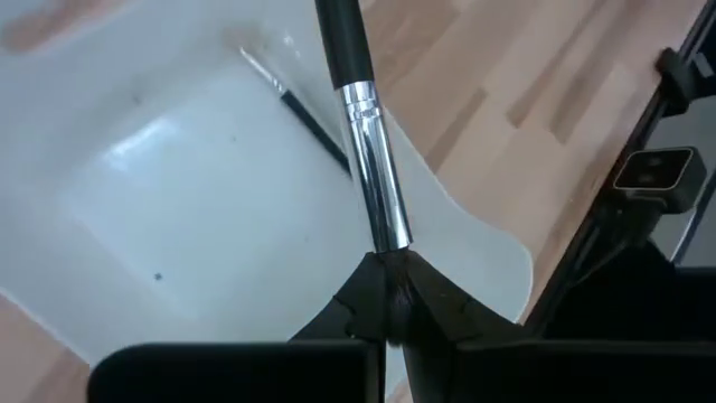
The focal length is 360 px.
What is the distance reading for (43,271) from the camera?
15.7cm

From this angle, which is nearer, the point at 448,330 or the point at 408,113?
the point at 448,330

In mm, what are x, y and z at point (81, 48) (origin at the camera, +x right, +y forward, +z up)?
(-127, 164, 71)

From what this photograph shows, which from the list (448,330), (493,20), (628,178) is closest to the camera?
(448,330)

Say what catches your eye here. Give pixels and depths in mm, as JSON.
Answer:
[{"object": "brush", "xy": [364, 123], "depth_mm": 94}, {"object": "white tray", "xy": [145, 191], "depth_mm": 172}]

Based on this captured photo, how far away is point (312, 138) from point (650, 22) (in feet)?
1.150

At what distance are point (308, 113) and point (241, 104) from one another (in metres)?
0.036

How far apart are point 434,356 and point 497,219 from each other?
0.211 meters

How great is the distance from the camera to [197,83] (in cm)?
18.2

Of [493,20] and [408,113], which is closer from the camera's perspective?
[408,113]

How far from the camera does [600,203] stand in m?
0.298

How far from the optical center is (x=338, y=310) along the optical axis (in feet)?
0.225

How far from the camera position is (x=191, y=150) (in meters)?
0.181

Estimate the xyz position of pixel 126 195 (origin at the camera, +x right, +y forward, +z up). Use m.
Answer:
(-0.110, 0.169, 0.005)

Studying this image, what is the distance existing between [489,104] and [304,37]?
0.447 ft

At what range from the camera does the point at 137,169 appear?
171mm

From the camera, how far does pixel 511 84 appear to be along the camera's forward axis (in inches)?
10.49

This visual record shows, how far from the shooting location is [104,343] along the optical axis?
16.5 cm
